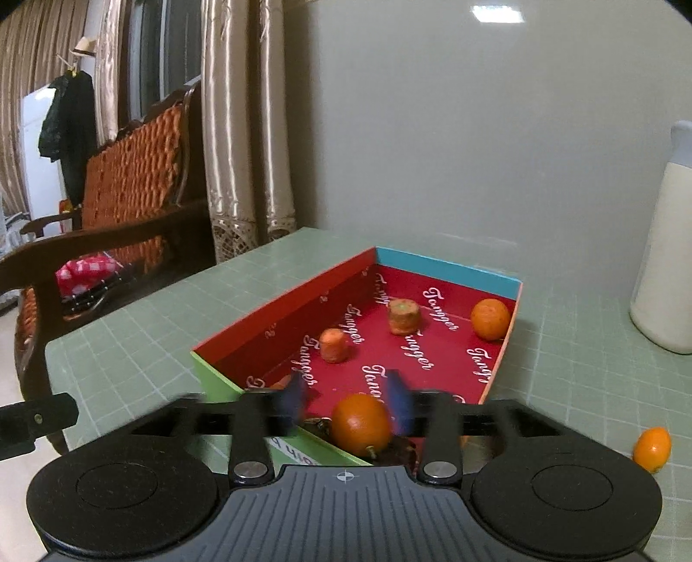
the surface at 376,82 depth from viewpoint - 19 in.
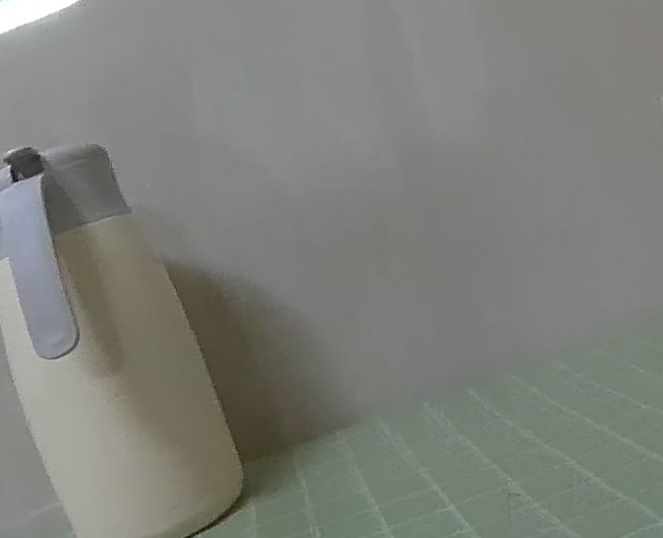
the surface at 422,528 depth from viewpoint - 14 in.
